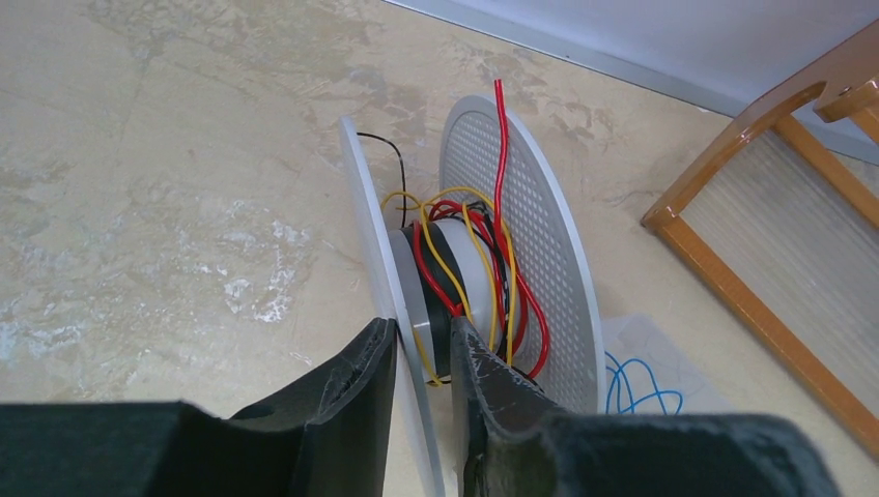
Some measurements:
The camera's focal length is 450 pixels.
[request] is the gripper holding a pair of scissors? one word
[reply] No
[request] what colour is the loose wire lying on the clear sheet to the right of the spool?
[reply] The wire is blue.
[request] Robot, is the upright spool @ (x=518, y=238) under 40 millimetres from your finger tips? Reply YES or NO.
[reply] NO.
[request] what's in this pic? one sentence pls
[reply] A black gripper is over a light spool with red, yellow and black wires on it, on a mottled beige surface with a wooden-framed object off to the right.
